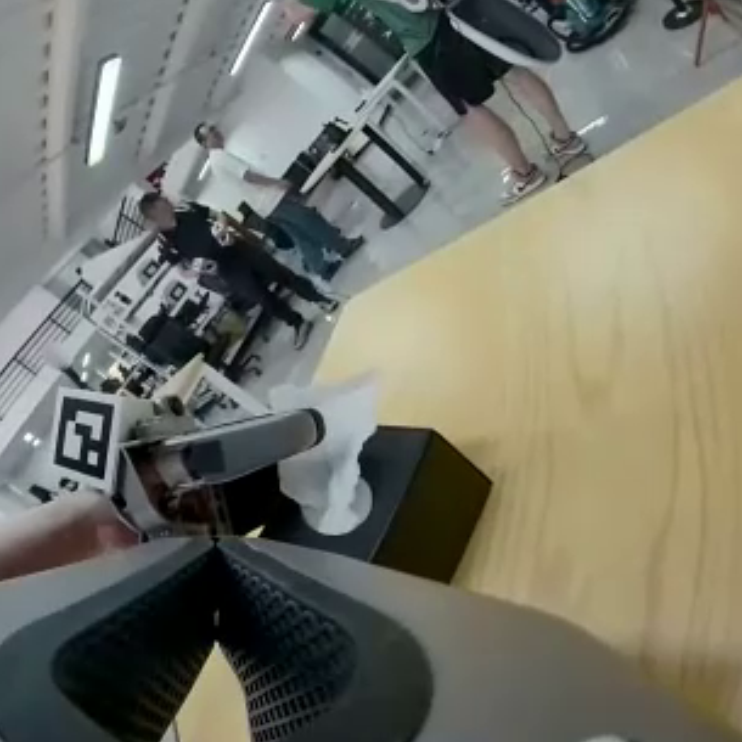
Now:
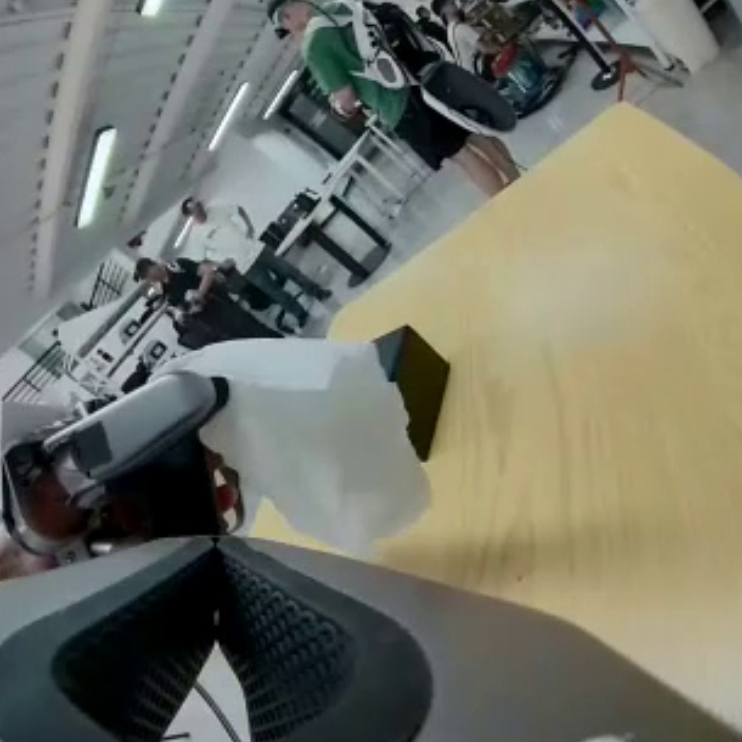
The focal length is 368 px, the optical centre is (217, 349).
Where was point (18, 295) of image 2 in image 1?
[32, 238]
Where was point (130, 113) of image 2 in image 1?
[137, 39]
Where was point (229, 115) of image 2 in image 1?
[253, 37]
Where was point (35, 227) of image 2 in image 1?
[43, 167]
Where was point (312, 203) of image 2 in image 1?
[343, 133]
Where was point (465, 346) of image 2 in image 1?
[524, 448]
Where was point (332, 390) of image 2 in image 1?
moved
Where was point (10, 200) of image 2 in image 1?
[13, 142]
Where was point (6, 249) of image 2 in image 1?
[14, 193]
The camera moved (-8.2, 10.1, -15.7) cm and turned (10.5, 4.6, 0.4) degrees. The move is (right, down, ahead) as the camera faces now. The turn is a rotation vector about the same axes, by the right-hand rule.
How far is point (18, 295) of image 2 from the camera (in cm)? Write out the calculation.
In image 1: (32, 238)
Lens distortion: too large to triangulate
Depth ~ 398.4 cm
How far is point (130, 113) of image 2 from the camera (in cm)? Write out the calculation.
In image 1: (137, 39)
Lens distortion: too large to triangulate
Depth ~ 340.2 cm
